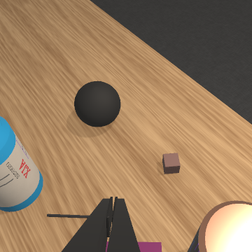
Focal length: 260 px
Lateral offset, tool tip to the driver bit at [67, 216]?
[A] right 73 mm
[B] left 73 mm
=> B
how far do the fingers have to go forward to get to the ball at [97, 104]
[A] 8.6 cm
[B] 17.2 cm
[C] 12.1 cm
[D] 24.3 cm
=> D
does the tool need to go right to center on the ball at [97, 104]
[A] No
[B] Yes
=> A
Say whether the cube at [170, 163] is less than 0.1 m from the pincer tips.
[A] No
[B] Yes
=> A
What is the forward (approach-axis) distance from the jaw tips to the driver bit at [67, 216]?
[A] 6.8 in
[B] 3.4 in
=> A
